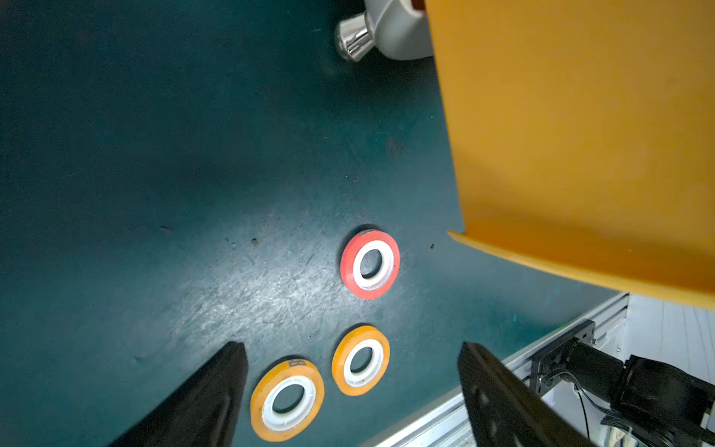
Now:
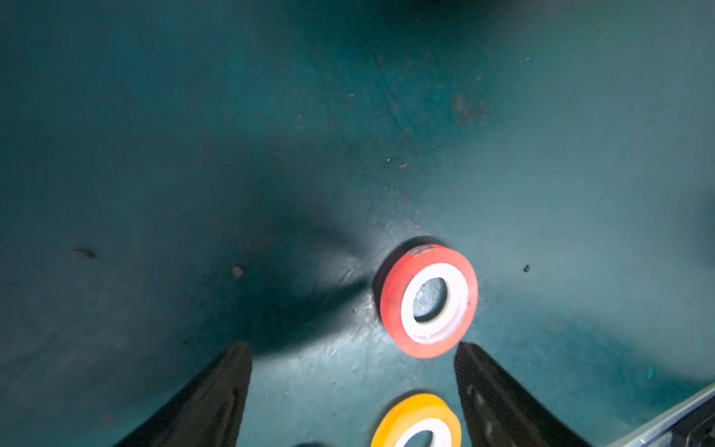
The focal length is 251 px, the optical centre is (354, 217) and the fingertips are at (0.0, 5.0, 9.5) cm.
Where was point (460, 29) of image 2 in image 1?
[390, 100]
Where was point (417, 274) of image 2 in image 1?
[363, 247]
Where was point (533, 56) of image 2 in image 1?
[435, 115]
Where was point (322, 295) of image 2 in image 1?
[305, 259]
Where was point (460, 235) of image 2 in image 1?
[390, 224]
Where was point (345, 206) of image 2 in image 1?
[320, 204]
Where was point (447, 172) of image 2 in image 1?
[382, 184]
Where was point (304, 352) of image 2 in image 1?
[292, 295]
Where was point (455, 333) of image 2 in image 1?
[385, 284]
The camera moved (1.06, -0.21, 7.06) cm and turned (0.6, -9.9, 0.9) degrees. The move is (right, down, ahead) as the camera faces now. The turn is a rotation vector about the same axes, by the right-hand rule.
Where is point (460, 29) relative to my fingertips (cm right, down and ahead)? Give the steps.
Match in image 1: (390, 100)
Lens distortion: small
With the camera's turn undone = (390, 100) rotated by (-0.6, 9.9, -0.9) degrees = (434, 98)
Parallax in y = 98 - 29 = 69 px
Pixels from centre = 98 - 217 = -119 px
Depth = (focal length × move down - pixels from centre × move ahead) / parallax = (251 × (-0.21) - (-119) × 7.06) / 69 = (-52.71 - (-840.14)) / 69 = 787.43 / 69 = 11.4 cm
Right of the camera ≈ 4.9 cm
Down from the camera ≈ -8.0 cm
Offset = (right, down, depth) - fingertips = (4.9, -8.0, 11.4) - (0.0, 5.0, 9.5) = (4.9, -13.0, 1.9) cm
Between the fingers? no
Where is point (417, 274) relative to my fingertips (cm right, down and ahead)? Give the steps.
Match in image 1: (363, 247)
Lens distortion: small
With the camera's turn undone = (363, 247) rotated by (-0.6, 9.9, -0.9) degrees = (408, 250)
Parallax in y = 250 - 274 = -24 px
Pixels from centre = 250 - 217 = 33 px
Depth = (focal length × move down - pixels from centre × move ahead) / parallax = (251 × (-0.21) - 33 × 7.06) / (-24) = (-52.71 - 232.98) / (-24) = -285.69 / (-24) = 11.9 cm
Right of the camera = (x - centre x) × depth / focal length = (417 - 354) × 11.9 / 251 = 3.0 cm
Down from the camera = (y - centre y) × depth / focal length = (274 - 217) × 11.9 / 251 = 2.7 cm
Offset = (right, down, depth) - fingertips = (3.0, 2.7, 11.9) - (0.0, 5.0, 9.5) = (3.0, -2.3, 2.4) cm
Between the fingers? no
